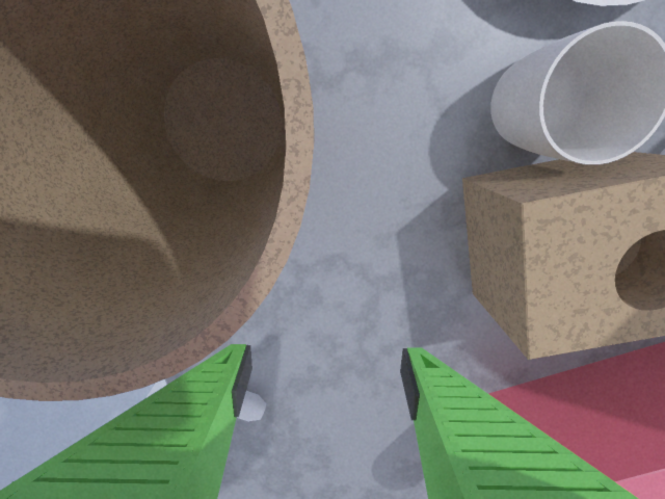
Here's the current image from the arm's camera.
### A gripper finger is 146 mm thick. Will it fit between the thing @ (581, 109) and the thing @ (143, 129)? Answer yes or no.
No

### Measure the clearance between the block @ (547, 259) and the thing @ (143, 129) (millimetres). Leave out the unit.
76

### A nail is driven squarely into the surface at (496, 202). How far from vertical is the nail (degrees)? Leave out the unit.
90

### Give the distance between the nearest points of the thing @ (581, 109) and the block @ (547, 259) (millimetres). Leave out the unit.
5

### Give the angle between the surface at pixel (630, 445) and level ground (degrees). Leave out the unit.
90

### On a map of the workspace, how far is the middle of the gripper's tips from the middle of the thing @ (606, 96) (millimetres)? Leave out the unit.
123

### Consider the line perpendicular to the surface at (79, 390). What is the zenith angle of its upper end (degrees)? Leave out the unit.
0

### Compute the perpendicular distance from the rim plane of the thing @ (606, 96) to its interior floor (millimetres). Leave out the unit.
43

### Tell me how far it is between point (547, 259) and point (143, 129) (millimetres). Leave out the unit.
163

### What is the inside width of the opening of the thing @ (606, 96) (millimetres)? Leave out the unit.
44

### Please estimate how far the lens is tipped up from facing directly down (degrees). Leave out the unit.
18

